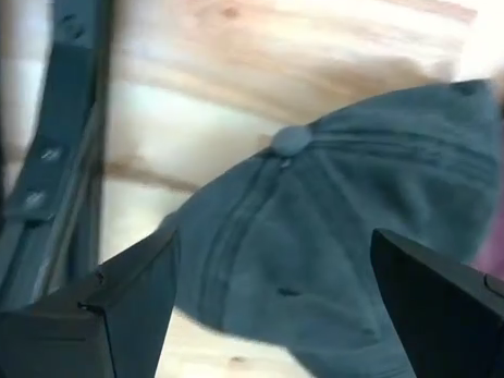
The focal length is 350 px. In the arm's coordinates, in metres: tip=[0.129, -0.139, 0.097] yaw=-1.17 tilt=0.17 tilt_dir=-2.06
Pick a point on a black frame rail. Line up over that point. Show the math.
Black frame rail: pixel (34, 171)
Going straight down, the gripper lands at: (251, 129)
Error right in the picture ≈ -0.098 m
Error up in the picture ≈ 0.006 m (measured in the arm's xy plane; from this camera angle, the point appears below the landing spot)
Picture right, in the arm's axes = (cos(yaw), sin(yaw)) = (cos(-1.17), sin(-1.17)) = (0.390, -0.921)
Picture up, in the arm's axes = (-sin(yaw), cos(yaw)) = (0.921, 0.390)
Move = error right * picture right + error up * picture up = -0.098 * (0.390, -0.921) + 0.006 * (0.921, 0.390) = (-0.033, 0.093) m
Target = tip + move = (0.129, -0.139) + (-0.033, 0.093) = (0.096, -0.046) m
Length of the move = sqrt((-0.033)^2 + 0.093^2) = 0.099 m
Lined up before the move (within 0.02 m)? 0.099 >= 0.02, so no
